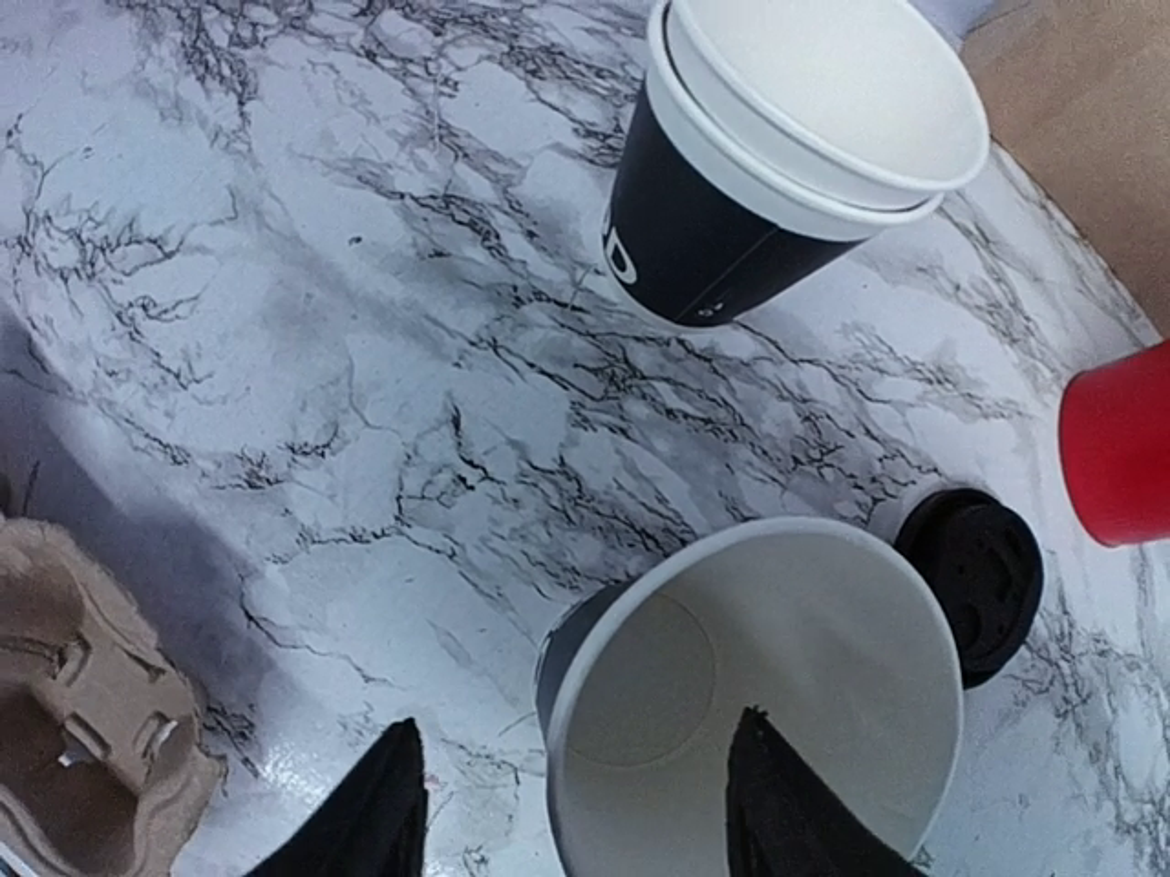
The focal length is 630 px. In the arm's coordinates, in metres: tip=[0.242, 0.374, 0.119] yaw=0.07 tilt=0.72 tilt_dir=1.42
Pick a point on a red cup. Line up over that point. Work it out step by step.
Red cup: at (1116, 410)
Where the gripper would land: (511, 671)
Offset right in the picture ≈ 0.296 m
Offset up in the picture ≈ 0.094 m
Picture right, in the arm's axes = (cos(yaw), sin(yaw)) = (cos(0.07), sin(0.07)) = (0.998, 0.070)
Picture up, in the arm's axes = (-sin(yaw), cos(yaw)) = (-0.070, 0.998)
Move = offset right × picture right + offset up × picture up = 0.296 × (0.998, 0.070) + 0.094 × (-0.070, 0.998) = (0.289, 0.115) m
Target = tip + move = (0.242, 0.374) + (0.289, 0.115) = (0.531, 0.489) m
Distance to move = √(0.289² + 0.115²) = 0.311 m
Lined up already (within 0.02 m)? 0.311 ≥ 0.02, so no
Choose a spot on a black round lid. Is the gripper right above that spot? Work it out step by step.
Black round lid: at (973, 549)
Where the gripper would land: (511, 671)
Offset right in the picture ≈ 0.187 m
Offset up in the picture ≈ 0.033 m
Picture right, in the arm's axes = (cos(yaw), sin(yaw)) = (cos(0.07), sin(0.07)) = (0.998, 0.070)
Picture up, in the arm's axes = (-sin(yaw), cos(yaw)) = (-0.070, 0.998)
Move = offset right × picture right + offset up × picture up = 0.187 × (0.998, 0.070) + 0.033 × (-0.070, 0.998) = (0.184, 0.046) m
Target = tip + move = (0.242, 0.374) + (0.184, 0.046) = (0.426, 0.420) m
Distance to move = √(0.184² + 0.046²) = 0.190 m
Lined up (within 0.02 m)? 0.190 ≥ 0.02, so no
